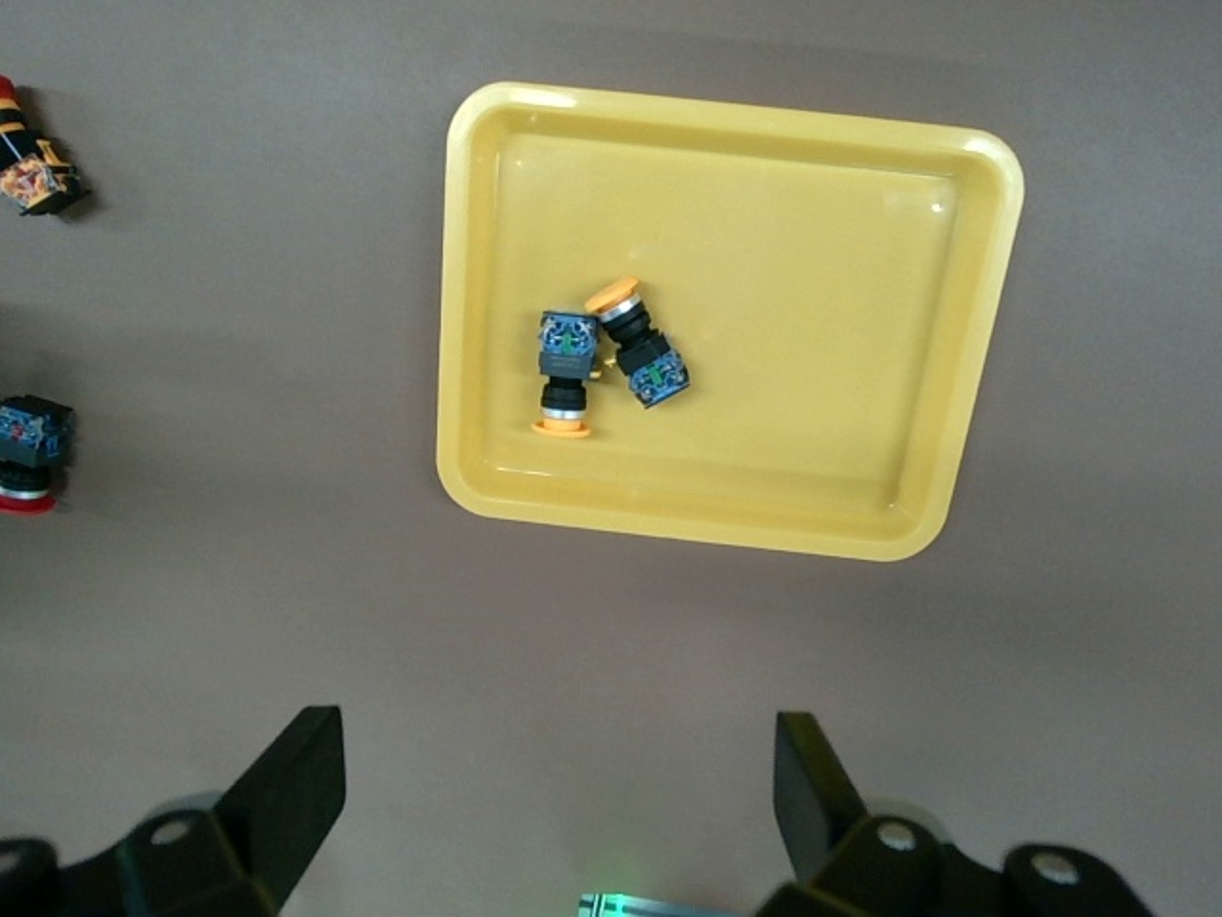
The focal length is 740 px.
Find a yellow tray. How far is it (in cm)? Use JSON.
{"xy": [816, 256], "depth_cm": 46.2}
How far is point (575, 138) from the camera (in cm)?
44.9
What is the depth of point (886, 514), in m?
0.502
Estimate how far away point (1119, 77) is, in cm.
42.3
